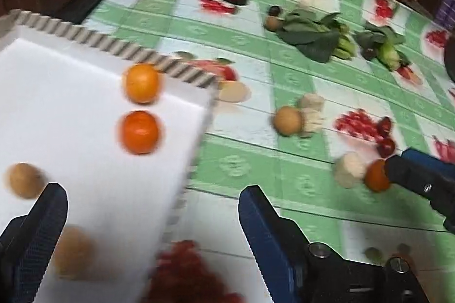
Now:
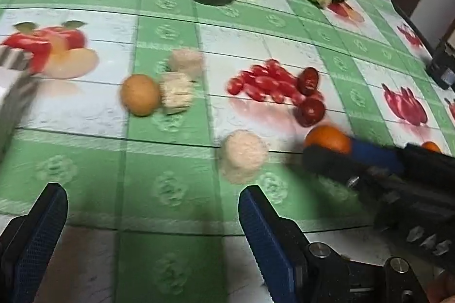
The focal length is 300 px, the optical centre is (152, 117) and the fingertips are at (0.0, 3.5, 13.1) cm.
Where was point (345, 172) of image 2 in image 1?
[421, 180]
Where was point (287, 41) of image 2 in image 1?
[369, 96]
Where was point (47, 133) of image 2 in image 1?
[223, 138]
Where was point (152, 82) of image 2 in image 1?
[298, 112]
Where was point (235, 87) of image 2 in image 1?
[339, 125]
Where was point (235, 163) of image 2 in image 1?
[347, 173]
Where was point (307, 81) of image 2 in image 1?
[384, 126]
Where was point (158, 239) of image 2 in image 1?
[303, 216]
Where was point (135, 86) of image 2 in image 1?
[287, 114]
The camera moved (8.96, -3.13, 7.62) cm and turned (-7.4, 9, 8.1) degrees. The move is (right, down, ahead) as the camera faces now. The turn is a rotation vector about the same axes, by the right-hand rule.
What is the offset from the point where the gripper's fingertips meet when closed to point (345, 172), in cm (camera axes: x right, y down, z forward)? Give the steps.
In image 1: (421, 180)
Lens distortion: large, but it mostly cancels out here
Without the rotation = (421, 180) rotated by (7.4, -9, -8.1) degrees = (347, 105)
Disparity in y = 105 − 172 = -67 px
Pixels from centre = 105 − 117 = -12 px
Depth = (focal length × move down − pixels from centre × move ahead) / disparity = (300 × (-3.13) − (-12) × 7.62) / (-67) = (-939 − (-91.44)) / (-67) = -847.56 / (-67) = 12.7 cm
Right of the camera ≈ 9.8 cm
Down from the camera ≈ 2.8 cm
From the fingertips = (right, down, depth) − fingertips = (9.8, 2.8, 12.7) − (0.0, 3.5, 13.1) = (9.8, -0.7, -0.4) cm
Between the fingers? no
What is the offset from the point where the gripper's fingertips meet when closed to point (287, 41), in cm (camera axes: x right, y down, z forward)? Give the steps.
In image 1: (369, 96)
Lens distortion: too large to triangulate
Estimated depth ≈ 28.7 cm
Right of the camera ≈ 14.3 cm
Down from the camera ≈ -8.1 cm
From the fingertips = (right, down, depth) − fingertips = (14.3, -8.1, 28.7) − (0.0, 3.5, 13.1) = (14.3, -11.6, 15.6) cm
Between the fingers? no
